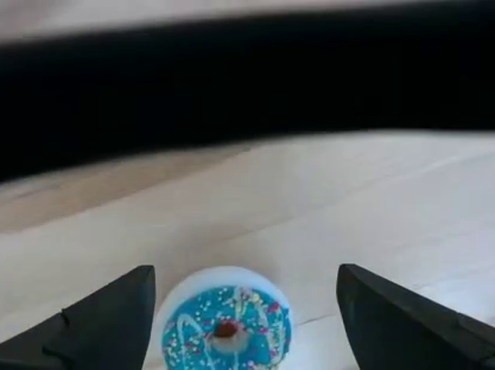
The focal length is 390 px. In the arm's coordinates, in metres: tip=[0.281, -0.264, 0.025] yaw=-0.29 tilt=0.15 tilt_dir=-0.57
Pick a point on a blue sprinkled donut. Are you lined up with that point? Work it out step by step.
Blue sprinkled donut: at (227, 338)
Where the gripper would land: (234, 246)
Offset right in the image ~ -0.005 m
Offset up in the image ~ -0.025 m
Image right, in the arm's axes = (cos(yaw), sin(yaw)) = (cos(-0.29), sin(-0.29)) = (0.958, -0.286)
Image up, in the arm's axes = (-sin(yaw), cos(yaw)) = (0.286, 0.958)
Move = offset right * image right + offset up * image up = -0.005 * (0.958, -0.286) + (-0.025) * (0.286, 0.958) = (-0.012, -0.023) m
Target = tip + move = (0.281, -0.264) + (-0.012, -0.023) = (0.269, -0.287) m
Length of the move = sqrt((-0.012)**2 + (-0.023)**2) = 0.026 m
Lined up (within 0.02 m)? 0.026 >= 0.02, so no
